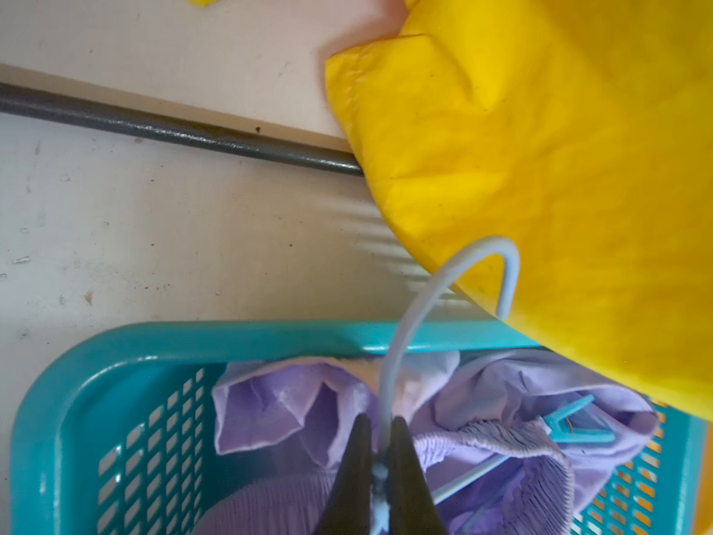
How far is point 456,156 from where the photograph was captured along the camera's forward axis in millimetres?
158

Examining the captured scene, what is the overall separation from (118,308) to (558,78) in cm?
25.8

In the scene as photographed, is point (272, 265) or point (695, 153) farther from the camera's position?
point (272, 265)

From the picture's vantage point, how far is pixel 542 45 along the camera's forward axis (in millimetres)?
125

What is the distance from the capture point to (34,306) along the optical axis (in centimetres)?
17.7

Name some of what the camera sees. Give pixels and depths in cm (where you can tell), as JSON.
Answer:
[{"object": "pale blue clothespin", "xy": [583, 437], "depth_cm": 15.7}, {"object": "white wire hanger", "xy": [408, 314]}]

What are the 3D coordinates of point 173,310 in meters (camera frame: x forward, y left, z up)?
(0.194, 0.113, -0.025)

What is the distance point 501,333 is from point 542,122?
9.4 centimetres

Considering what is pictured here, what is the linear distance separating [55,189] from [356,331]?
185 millimetres

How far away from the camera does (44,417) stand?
96mm

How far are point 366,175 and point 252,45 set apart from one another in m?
0.11

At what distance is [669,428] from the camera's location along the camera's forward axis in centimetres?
19.7

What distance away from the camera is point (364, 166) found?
0.18m

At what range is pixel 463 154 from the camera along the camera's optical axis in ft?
0.51

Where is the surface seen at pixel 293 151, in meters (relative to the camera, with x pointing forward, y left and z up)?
(0.187, 0.038, 0.067)

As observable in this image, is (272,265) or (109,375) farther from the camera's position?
(272,265)

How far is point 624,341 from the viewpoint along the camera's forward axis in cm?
9.5
